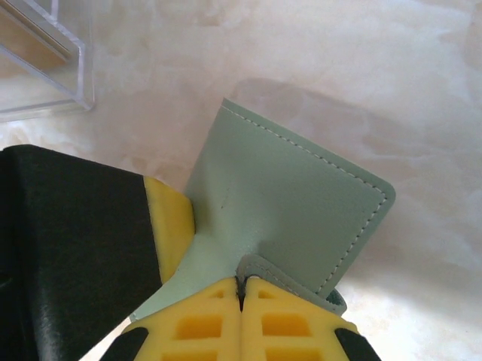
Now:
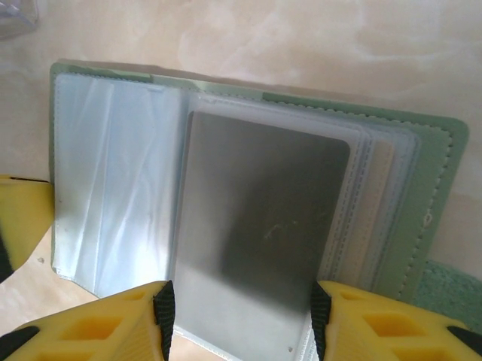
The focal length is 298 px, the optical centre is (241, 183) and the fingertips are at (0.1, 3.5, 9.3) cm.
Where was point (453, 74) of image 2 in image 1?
[437, 172]
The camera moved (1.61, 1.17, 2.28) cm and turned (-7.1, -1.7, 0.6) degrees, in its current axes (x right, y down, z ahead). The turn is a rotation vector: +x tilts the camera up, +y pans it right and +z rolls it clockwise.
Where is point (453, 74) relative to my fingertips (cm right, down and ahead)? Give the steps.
Match in image 1: (437, 172)
Lens distortion: small
Without the rotation = (437, 172) rotated by (7.1, 1.7, -0.6) degrees = (452, 132)
Parallax in y = 132 - 74 = 58 px
Pixels from centre = 132 - 183 = -51 px
Depth = (focal length * move down - pixels from centre * move ahead) / parallax = (298 * 1.17 - (-51) * 2.28) / 58 = (348.66 - (-116.28)) / 58 = 464.94 / 58 = 8.0 cm
Right of the camera = (x - centre x) * depth / focal length = (453 - 241) * 8.0 / 298 = 5.7 cm
Down from the camera = (y - centre y) * depth / focal length = (74 - 183) * 8.0 / 298 = -2.9 cm
From the fingertips = (right, down, depth) - fingertips = (5.7, -2.9, 8.0) - (0.1, 3.5, 9.3) = (5.6, -6.4, -1.3) cm
Between the fingers? no
